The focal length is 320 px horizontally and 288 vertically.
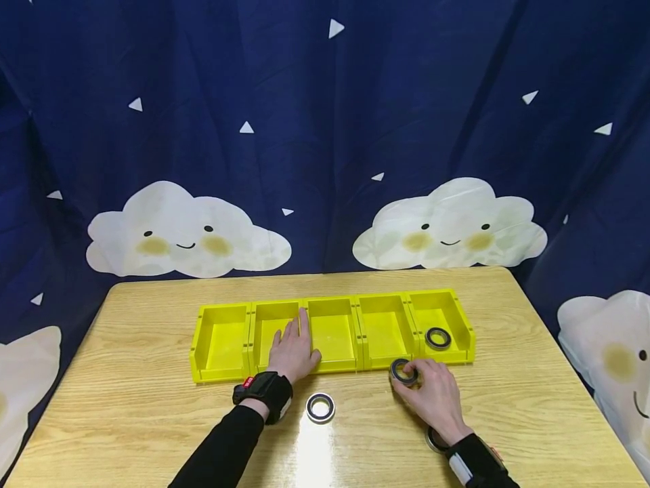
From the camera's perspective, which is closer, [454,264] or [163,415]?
[163,415]

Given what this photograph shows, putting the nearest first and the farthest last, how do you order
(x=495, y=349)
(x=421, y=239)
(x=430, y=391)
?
1. (x=430, y=391)
2. (x=495, y=349)
3. (x=421, y=239)

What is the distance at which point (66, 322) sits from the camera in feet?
2.03

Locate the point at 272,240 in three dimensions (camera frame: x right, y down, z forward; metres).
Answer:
(-0.118, -0.009, 0.722)

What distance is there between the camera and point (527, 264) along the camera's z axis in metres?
0.80

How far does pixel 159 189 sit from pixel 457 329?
0.66 meters

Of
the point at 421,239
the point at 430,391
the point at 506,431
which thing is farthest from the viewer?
the point at 421,239

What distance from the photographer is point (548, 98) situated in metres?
0.52

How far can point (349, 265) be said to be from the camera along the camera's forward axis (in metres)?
0.80

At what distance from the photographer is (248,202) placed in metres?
0.65

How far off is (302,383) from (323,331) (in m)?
0.12

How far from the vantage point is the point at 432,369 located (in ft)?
1.75

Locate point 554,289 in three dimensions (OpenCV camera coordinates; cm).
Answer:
(49.3, 10.9, 70.9)

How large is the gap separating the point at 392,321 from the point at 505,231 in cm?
34.3

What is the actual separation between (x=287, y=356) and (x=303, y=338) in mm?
60

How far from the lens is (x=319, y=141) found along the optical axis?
54.2cm

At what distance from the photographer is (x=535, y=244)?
791mm

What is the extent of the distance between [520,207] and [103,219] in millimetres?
851

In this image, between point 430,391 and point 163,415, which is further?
point 163,415

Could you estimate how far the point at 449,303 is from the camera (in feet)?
2.25

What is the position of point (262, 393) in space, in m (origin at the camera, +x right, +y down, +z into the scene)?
(-0.088, 0.231, 0.447)

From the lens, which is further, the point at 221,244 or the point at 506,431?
the point at 221,244

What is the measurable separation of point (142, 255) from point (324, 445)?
57.2 cm
